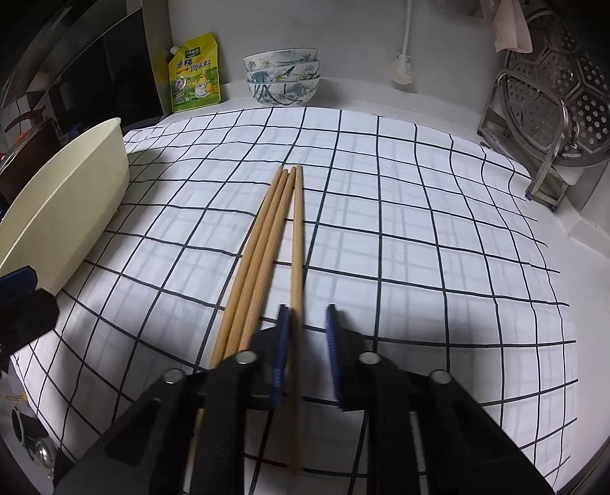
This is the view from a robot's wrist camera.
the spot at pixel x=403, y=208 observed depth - 7 in
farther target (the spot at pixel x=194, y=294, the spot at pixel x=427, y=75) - the spot at pixel x=427, y=75
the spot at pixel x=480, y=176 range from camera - 9 in
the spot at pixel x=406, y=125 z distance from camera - 9 in
